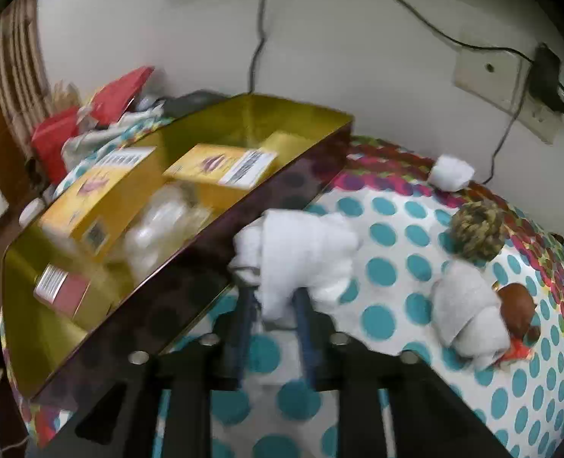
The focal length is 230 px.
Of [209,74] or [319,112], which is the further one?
[209,74]

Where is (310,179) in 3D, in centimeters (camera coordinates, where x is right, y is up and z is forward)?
(2.3, 3.9, 18.2)

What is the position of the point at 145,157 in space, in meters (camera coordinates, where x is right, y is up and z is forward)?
(-0.088, 0.047, 0.129)

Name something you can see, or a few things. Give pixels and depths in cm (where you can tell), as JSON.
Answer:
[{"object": "white rolled cloth", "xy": [304, 258], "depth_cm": 11.9}, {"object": "small white roll", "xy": [450, 172], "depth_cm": 19.4}, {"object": "grey rolled sock", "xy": [467, 311], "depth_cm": 10.3}, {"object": "camouflage ball", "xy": [479, 227]}]

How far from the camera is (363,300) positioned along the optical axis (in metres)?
0.141

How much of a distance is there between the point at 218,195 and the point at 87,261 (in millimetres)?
105

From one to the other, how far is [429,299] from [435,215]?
9.5 centimetres

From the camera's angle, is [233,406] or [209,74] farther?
[209,74]

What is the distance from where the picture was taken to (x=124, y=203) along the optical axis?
0.120 m

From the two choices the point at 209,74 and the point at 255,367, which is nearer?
the point at 255,367

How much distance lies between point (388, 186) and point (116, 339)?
253 millimetres

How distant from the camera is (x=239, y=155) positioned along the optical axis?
18.7 centimetres

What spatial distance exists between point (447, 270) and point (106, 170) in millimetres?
233

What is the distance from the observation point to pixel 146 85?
42.3 centimetres

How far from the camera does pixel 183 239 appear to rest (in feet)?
0.484

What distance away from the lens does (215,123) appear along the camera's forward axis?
25.6 centimetres

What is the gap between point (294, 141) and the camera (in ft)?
0.876

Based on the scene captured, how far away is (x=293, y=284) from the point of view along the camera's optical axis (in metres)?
0.119
